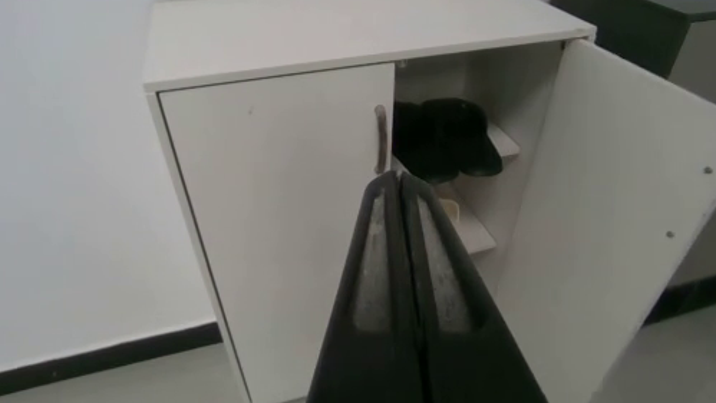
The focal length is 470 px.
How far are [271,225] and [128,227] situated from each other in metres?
0.389

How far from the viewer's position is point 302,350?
0.723 m

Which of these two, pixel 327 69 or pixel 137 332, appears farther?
pixel 137 332

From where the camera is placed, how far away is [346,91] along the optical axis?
1.551 feet

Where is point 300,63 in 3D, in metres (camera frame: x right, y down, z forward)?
(-0.053, -0.127, 0.436)

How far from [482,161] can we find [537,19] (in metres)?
0.193

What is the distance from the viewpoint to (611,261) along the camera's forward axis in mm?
596

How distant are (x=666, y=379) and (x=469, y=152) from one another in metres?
0.773

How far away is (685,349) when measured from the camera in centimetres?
107.7

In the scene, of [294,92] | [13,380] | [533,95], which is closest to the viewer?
[294,92]

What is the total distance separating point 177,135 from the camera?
440 millimetres

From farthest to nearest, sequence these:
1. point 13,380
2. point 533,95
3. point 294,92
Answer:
point 13,380 > point 533,95 > point 294,92

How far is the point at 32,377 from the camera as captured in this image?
0.936 m

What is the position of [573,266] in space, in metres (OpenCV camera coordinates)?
(0.304, 0.091, 0.663)

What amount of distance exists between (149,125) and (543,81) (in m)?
0.559

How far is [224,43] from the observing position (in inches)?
18.56

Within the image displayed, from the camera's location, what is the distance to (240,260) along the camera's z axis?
0.563 m

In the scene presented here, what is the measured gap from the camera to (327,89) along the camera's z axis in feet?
1.525

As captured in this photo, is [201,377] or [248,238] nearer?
[248,238]

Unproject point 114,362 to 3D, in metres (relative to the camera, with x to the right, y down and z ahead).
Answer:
(-0.508, 0.334, 0.973)

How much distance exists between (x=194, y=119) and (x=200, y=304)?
62.3cm

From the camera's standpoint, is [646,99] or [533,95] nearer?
[646,99]

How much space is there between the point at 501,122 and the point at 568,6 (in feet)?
0.697
